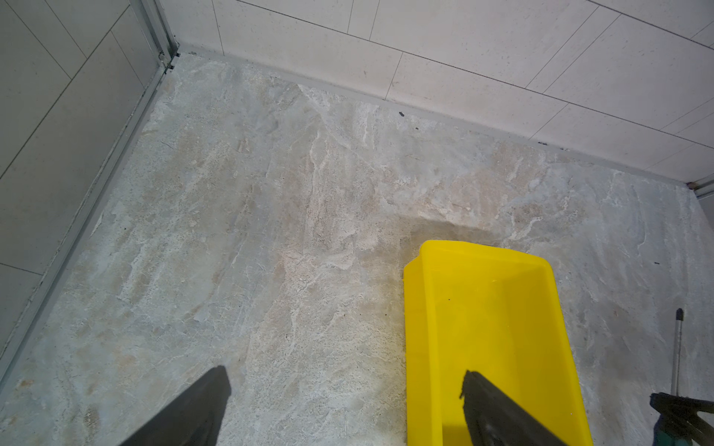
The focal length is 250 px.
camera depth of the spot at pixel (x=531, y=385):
0.32 meters.
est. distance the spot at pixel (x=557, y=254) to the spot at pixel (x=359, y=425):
0.40 meters.
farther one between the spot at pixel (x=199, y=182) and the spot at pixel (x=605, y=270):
The spot at pixel (x=605, y=270).
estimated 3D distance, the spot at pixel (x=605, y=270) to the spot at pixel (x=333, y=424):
0.51 meters.
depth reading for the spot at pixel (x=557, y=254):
0.42 meters.
